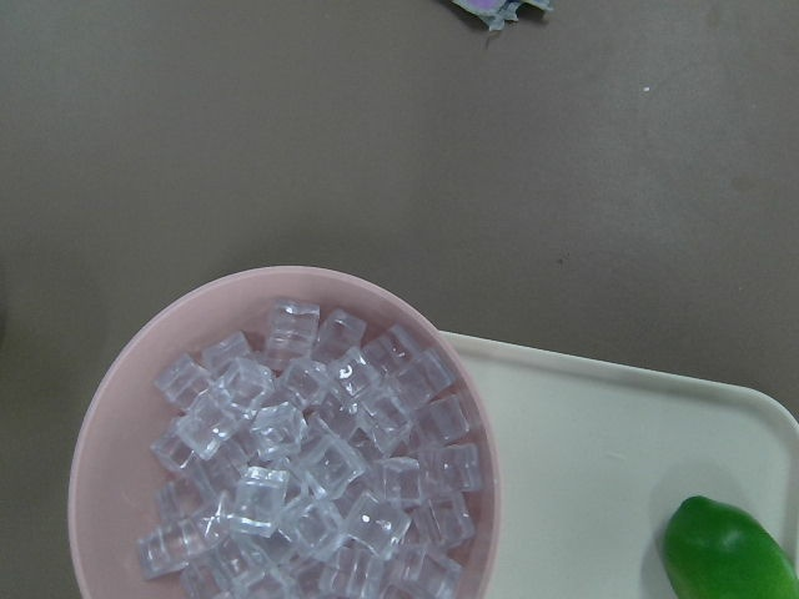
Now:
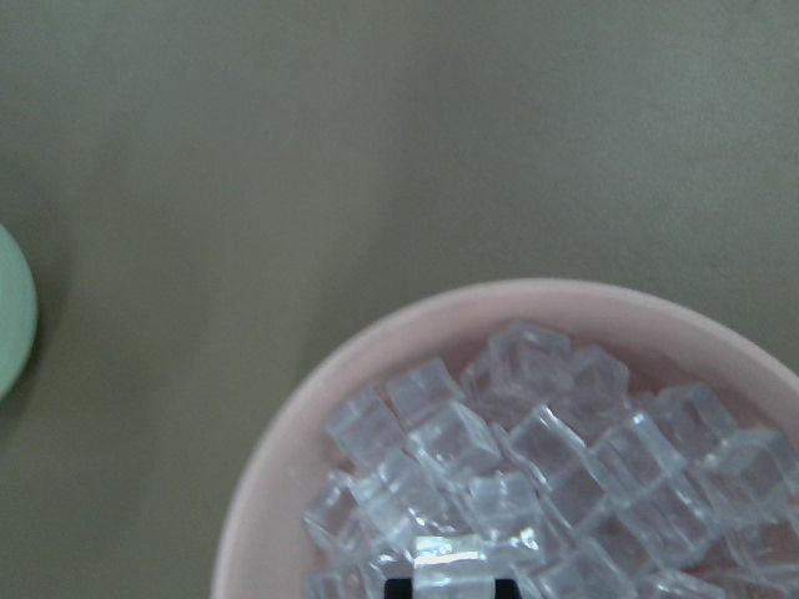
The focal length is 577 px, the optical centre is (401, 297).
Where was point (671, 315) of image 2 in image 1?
[343, 278]
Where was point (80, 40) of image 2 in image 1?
[5, 126]
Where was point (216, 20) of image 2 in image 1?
[103, 101]
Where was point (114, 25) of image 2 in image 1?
[29, 112]
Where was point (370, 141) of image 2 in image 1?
[219, 180]
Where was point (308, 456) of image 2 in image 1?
[147, 404]
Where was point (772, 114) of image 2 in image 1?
[502, 129]
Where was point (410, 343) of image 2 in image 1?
[205, 319]
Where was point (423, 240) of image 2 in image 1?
[260, 250]
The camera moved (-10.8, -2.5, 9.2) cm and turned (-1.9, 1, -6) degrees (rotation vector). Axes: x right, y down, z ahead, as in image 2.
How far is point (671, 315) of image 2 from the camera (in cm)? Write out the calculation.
Same point in image 1: (343, 278)
Lens distortion: small
Corrected for the turn = (343, 278) rotated by (1.9, -1, 6) degrees = (336, 252)
Shift in x = 336 - 671 = -335 px
Pixels from centre = 336 - 401 = -65 px
Depth = (focal length * move right - pixels from centre * move ahead) / shift = (577 * (-10.8) - (-65) * 9.2) / (-335) = (-6231.6 - (-598)) / (-335) = -5633.6 / (-335) = 16.8 cm
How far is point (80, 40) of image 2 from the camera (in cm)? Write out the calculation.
Same point in image 1: (5, 126)
Lens distortion: small
Corrected for the turn = (5, 126) rotated by (1.9, -1, 6) degrees = (7, 61)
Shift in x = 7 - 80 = -73 px
Pixels from centre = 7 - 401 = -394 px
Depth = (focal length * move right - pixels from centre * move ahead) / shift = (577 * (-10.8) - (-394) * 9.2) / (-73) = (-6231.6 - (-3624.8)) / (-73) = -2606.8 / (-73) = 35.7 cm
